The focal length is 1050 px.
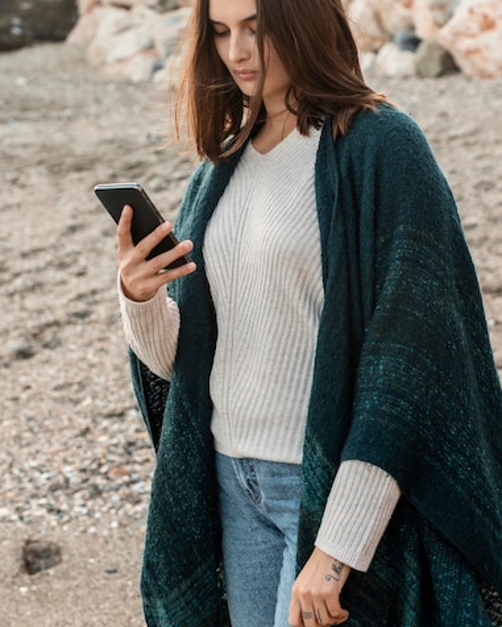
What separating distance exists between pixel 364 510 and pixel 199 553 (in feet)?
1.62

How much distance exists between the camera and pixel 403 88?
10995 mm

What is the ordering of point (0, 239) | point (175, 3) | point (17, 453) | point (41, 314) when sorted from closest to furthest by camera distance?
1. point (17, 453)
2. point (41, 314)
3. point (0, 239)
4. point (175, 3)

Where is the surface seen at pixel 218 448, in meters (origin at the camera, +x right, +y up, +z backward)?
(-0.07, -0.27, -2.08)

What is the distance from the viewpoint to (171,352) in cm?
215

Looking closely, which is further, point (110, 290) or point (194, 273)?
point (110, 290)

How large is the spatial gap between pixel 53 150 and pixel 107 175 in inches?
47.8

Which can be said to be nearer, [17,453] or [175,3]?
[17,453]

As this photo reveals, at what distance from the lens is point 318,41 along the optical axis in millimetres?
2000

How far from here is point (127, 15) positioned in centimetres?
1692

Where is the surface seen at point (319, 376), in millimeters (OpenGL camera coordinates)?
(120, -109, -1830)

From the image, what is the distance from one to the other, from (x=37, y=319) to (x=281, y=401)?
5073 mm

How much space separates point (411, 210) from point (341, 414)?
375 millimetres

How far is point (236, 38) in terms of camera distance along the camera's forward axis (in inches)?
80.2

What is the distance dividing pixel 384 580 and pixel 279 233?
25.6 inches

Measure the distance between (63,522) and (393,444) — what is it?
3074mm

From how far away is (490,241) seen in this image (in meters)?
6.86

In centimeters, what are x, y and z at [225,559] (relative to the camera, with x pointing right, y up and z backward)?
(-5, -50, -212)

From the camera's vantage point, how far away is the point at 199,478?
2076 mm

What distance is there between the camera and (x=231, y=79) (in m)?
2.26

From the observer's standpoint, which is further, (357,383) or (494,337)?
(494,337)

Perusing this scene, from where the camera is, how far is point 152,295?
2061 mm

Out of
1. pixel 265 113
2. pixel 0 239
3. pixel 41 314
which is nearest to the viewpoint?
pixel 265 113
